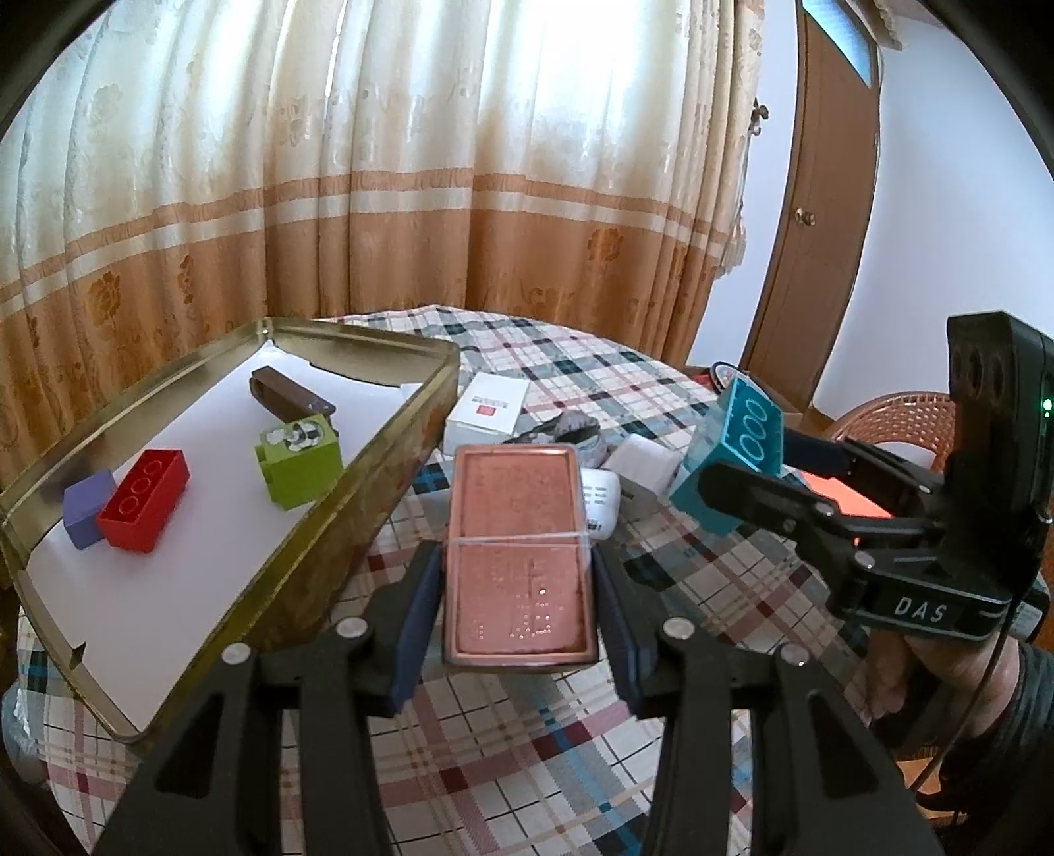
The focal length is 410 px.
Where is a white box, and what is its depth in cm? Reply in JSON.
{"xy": [485, 414], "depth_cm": 24.7}
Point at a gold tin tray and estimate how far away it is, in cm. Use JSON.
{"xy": [283, 608], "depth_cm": 11.4}
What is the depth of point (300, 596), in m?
0.125
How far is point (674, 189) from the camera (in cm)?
62.9
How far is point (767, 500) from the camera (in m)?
0.120
